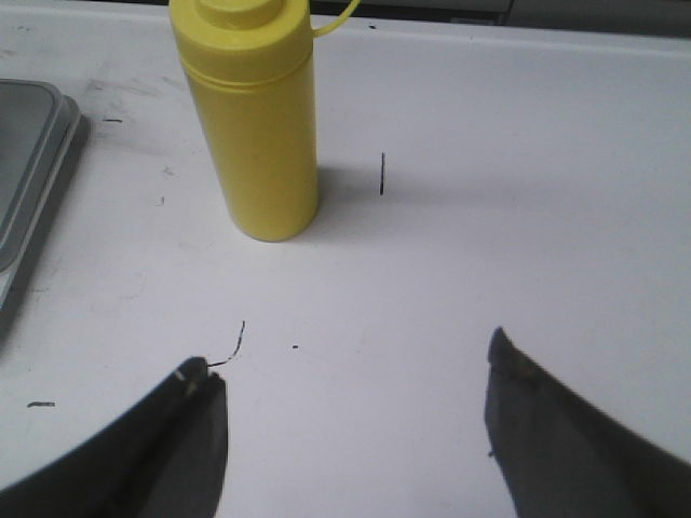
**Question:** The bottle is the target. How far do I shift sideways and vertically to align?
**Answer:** 44 mm left and 70 mm up, then it's aligned.

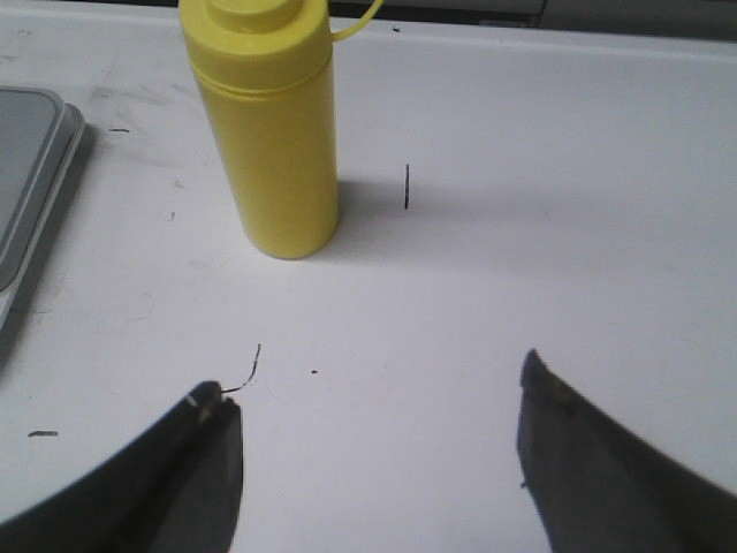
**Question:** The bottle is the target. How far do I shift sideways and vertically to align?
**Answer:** 45 mm left and 70 mm up, then it's aligned.

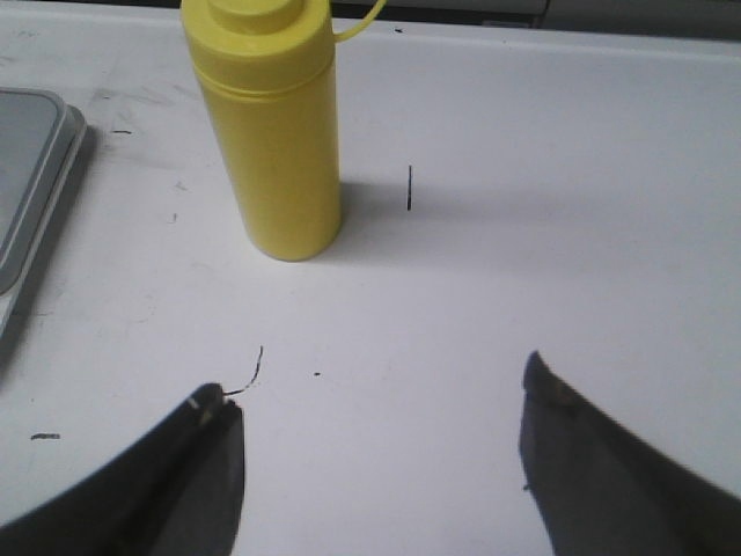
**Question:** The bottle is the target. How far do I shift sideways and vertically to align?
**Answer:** 45 mm left and 70 mm up, then it's aligned.

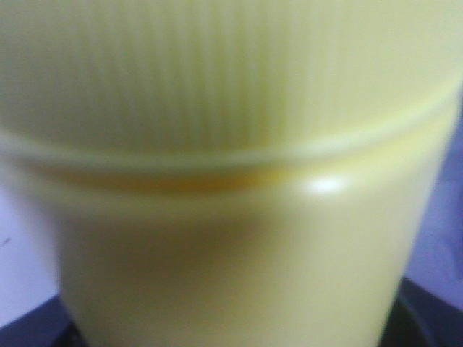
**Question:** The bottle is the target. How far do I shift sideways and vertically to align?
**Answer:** 3 mm left and 33 mm up, then it's aligned.

